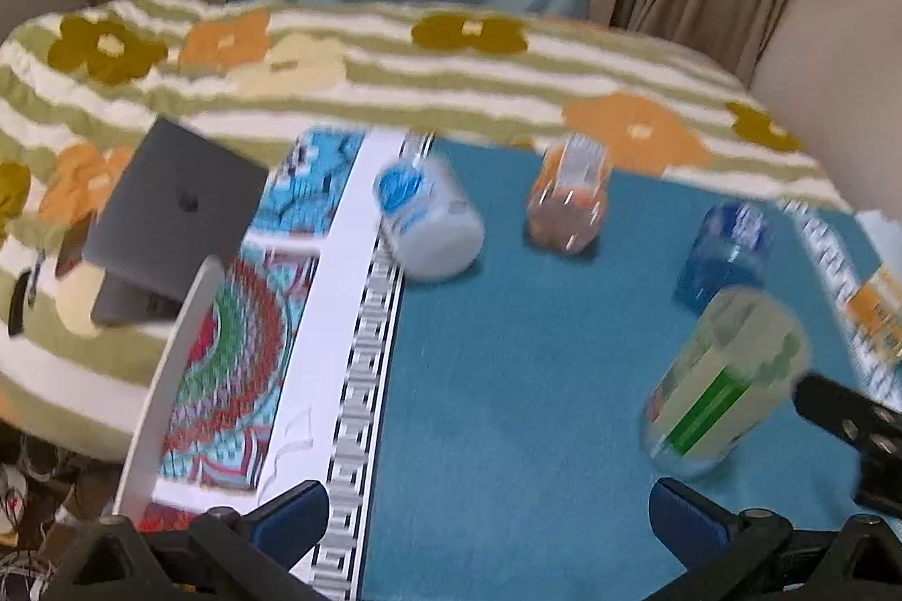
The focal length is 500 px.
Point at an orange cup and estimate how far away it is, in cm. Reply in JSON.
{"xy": [570, 200], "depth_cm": 32.7}
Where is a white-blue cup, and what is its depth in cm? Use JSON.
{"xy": [429, 226], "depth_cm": 29.7}
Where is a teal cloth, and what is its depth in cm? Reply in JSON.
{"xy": [519, 374], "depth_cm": 31.2}
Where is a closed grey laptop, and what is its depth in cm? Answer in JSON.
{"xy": [170, 221], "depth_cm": 50.3}
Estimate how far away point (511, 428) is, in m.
0.29
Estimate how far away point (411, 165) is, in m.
0.32
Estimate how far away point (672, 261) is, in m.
0.39
